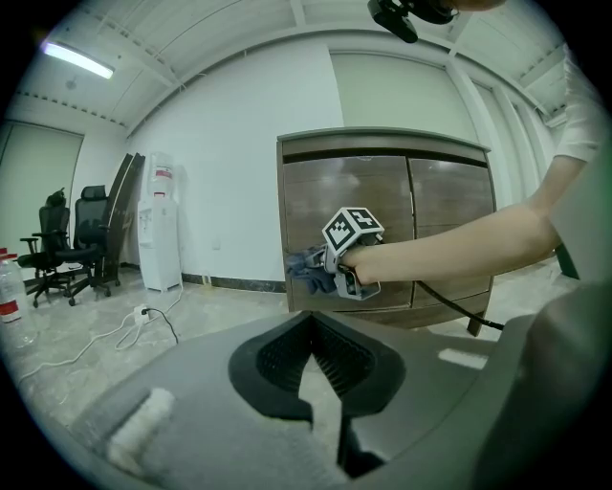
Operator: Depth to pixel (246, 154), please. [cm]
Robot: 94.5 centimetres
Operator: Depth to pixel (230, 283), please. [cm]
Robot: 106.1 centimetres
Operator: Depth to pixel (282, 118), please. [cm]
Robot: 87.9 centimetres
Operator: Depth to pixel (319, 141), please. [cm]
Robot: 36.5 centimetres
